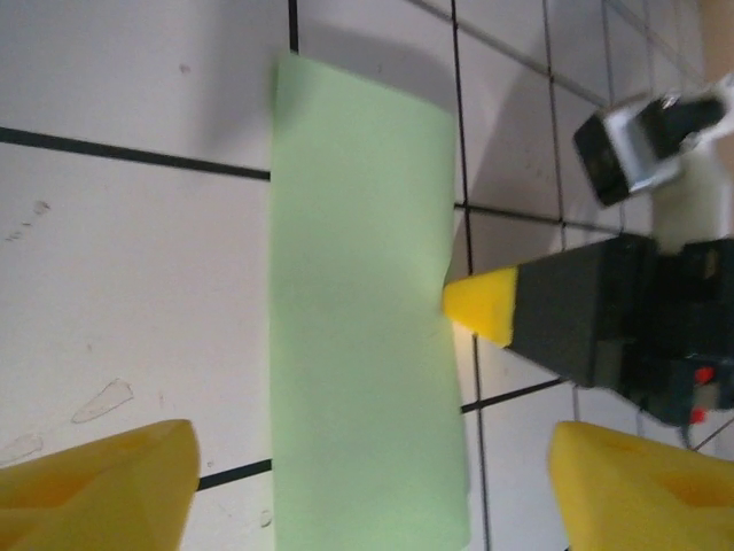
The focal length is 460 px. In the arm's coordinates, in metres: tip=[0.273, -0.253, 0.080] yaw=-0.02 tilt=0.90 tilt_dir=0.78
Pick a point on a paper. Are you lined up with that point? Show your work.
Paper: pixel (371, 462)
Spot straight below the gripper: (227, 406)
Gap right in the image ≈ 0.061 m
Gap up in the image ≈ -0.027 m
Image right, in the arm's axes = (cos(yaw), sin(yaw)) = (cos(-0.02), sin(-0.02)) = (1.000, -0.020)
Image up, in the arm's axes = (-sin(yaw), cos(yaw)) = (0.020, 1.000)
Move = gap right · image right + gap up · image up = 0.061 · (1.000, -0.020) + (-0.027) · (0.020, 1.000) = (0.060, -0.028) m
New position = tip + move = (0.273, -0.253) + (0.060, -0.028) = (0.333, -0.281) m
Length of the move = √(0.060² + (-0.028)²) = 0.066 m
Lined up (within 0.02 m)? 0.066 ≥ 0.02, so no
